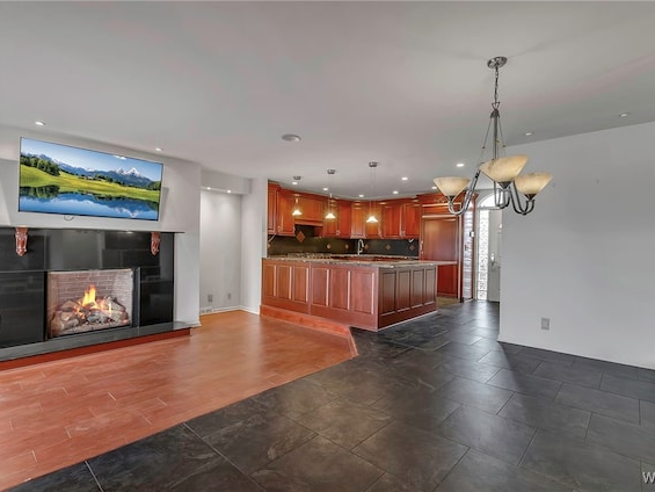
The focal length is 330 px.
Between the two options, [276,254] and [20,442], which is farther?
[276,254]

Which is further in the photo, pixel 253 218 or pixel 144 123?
pixel 253 218

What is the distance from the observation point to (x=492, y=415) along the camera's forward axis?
2271 millimetres

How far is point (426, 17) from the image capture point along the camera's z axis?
1725mm

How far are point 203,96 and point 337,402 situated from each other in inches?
107

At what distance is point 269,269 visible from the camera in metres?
6.15

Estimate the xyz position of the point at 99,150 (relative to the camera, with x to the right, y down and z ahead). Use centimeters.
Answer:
(-281, -118, 415)

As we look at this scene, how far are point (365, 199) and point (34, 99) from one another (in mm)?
6614

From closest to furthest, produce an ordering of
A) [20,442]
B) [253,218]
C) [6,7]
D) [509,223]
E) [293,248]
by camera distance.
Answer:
[6,7]
[20,442]
[509,223]
[253,218]
[293,248]

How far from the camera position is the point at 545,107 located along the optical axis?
2.75 m

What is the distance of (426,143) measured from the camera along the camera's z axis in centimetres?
384

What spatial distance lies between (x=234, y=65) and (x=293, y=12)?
700 mm

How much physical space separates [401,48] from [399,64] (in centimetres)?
17

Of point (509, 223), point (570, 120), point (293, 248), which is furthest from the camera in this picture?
point (293, 248)

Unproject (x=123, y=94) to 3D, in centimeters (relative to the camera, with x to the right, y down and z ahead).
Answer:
(-167, -125, 276)

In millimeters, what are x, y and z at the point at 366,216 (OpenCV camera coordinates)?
(1047, -771, 8423)

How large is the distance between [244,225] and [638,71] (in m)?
5.88

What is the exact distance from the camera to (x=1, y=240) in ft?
12.0

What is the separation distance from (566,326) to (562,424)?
68.8 inches

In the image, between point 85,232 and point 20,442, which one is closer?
point 20,442

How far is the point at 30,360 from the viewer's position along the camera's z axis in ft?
11.8

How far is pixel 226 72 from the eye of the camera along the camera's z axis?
235 centimetres

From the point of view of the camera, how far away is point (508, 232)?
12.9 feet
